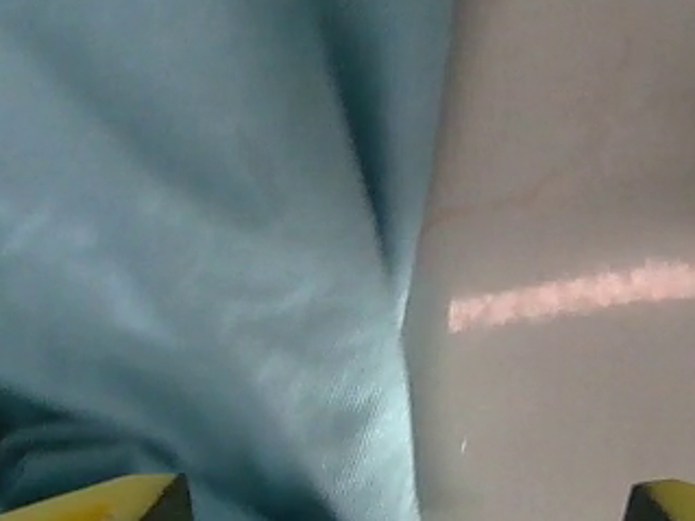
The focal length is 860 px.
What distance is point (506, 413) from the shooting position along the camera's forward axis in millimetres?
140

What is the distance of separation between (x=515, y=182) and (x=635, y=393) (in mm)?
39

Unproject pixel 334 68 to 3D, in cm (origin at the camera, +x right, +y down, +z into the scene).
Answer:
(-0.2, -2.5, 11.0)

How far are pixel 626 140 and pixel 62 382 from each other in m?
0.109

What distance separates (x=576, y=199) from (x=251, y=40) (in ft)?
0.157

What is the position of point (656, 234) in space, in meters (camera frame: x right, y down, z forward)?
(0.041, -0.003, 0.112)

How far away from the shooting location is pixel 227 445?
152 mm

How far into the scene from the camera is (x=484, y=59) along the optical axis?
0.354 ft

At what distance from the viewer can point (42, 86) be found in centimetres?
13.2

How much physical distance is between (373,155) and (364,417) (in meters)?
0.045

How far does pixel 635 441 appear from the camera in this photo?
5.23 inches

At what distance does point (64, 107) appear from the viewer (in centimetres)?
13.2

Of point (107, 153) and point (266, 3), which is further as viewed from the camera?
point (107, 153)

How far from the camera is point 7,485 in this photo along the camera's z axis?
0.171 metres

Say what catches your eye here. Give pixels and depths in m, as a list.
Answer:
- t-shirt (77, 81): 0.128 m

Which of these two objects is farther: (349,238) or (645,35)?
(349,238)

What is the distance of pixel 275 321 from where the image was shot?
130 mm

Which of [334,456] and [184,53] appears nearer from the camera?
[184,53]
